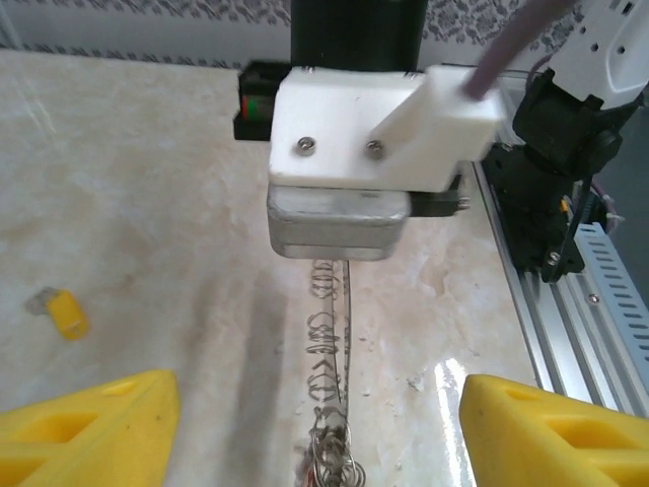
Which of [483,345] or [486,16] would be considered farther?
[486,16]

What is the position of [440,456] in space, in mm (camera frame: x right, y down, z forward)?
(90, 152, 288)

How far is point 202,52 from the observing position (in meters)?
0.66

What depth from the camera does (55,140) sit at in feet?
1.55

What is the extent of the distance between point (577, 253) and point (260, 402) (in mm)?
348

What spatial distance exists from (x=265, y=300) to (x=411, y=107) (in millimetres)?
275

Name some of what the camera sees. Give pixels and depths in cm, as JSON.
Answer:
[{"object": "orange-yellow key", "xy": [63, 312], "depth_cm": 32.8}]

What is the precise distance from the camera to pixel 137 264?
0.37 meters

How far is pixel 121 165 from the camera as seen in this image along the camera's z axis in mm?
455

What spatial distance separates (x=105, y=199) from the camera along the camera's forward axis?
1.379 feet

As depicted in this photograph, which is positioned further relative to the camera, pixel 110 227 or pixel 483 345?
pixel 110 227

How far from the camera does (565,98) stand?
34.4 centimetres

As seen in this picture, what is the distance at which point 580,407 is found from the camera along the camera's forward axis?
0.07 meters

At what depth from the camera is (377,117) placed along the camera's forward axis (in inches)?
4.86

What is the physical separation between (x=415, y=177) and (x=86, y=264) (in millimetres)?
357

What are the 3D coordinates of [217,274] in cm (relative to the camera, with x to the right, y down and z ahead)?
(-9.3, 2.6, 37.2)

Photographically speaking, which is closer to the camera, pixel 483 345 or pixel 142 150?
pixel 483 345

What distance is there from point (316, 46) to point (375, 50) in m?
0.02
